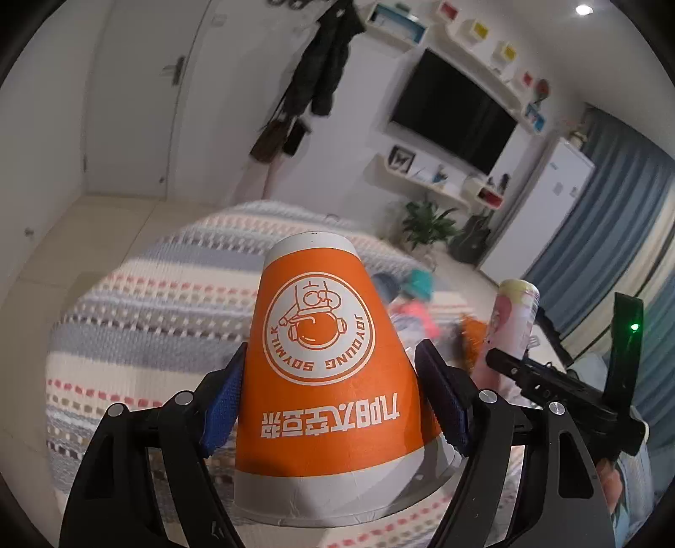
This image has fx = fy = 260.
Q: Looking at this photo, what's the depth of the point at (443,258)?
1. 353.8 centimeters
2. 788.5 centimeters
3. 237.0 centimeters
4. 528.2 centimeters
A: 3.
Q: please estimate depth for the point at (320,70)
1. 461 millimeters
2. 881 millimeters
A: 2.
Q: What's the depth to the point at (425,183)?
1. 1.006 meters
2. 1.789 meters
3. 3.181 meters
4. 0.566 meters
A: 2.
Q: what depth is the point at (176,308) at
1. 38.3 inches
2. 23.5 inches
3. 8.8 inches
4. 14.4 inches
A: 3.
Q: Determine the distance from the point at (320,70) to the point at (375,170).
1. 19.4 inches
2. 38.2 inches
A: 2.
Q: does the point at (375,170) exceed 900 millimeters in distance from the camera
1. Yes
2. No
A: 1.
